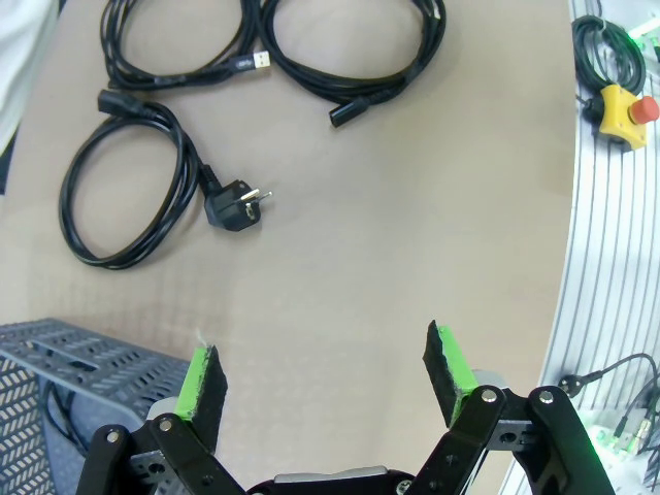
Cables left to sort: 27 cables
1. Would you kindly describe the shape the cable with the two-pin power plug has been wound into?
A rounded loop
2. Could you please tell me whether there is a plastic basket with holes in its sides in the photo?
Yes, there is.
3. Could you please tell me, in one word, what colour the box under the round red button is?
Yellow
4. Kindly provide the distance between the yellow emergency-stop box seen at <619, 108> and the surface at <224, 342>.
22.8 inches
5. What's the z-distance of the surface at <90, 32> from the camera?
11.9 inches
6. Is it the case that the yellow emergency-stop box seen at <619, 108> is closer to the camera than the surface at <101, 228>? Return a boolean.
false
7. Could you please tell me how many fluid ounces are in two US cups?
Two US cups contain 16 US fluid ounces.
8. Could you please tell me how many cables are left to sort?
27 cables
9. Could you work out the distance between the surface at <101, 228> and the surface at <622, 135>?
25.9 inches
